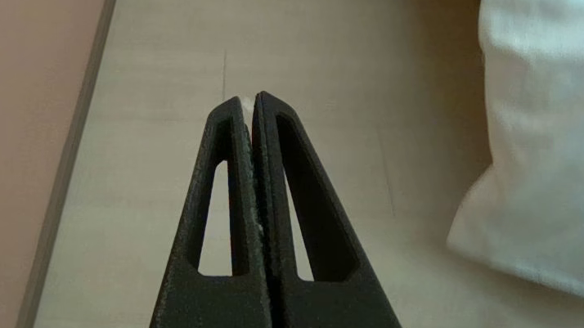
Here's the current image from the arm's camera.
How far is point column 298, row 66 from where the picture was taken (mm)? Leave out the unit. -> 1095
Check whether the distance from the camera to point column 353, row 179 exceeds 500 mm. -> yep
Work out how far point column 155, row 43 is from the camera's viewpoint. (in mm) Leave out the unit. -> 1086
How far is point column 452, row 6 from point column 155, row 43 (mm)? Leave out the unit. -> 674
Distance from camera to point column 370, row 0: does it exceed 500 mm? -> yep
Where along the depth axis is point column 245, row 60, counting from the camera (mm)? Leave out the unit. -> 1087
